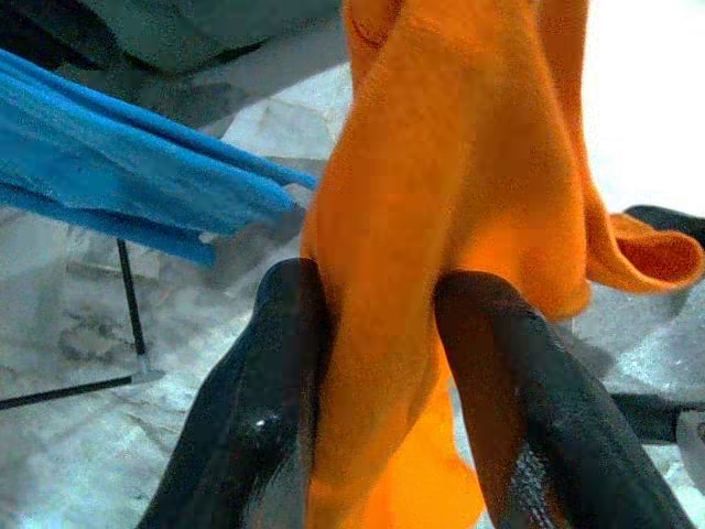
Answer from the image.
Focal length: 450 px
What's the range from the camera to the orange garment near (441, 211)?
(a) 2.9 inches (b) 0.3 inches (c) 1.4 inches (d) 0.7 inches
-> (a) 2.9 inches
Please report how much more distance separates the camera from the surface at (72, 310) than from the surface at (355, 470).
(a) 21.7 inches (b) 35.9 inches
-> (b) 35.9 inches
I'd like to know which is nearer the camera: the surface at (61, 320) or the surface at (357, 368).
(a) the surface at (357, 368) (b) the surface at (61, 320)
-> (a) the surface at (357, 368)
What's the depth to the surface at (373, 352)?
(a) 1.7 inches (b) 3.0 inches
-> (b) 3.0 inches
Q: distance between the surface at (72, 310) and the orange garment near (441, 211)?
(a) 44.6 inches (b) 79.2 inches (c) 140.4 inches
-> (a) 44.6 inches
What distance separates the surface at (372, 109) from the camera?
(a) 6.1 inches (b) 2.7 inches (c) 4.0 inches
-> (b) 2.7 inches
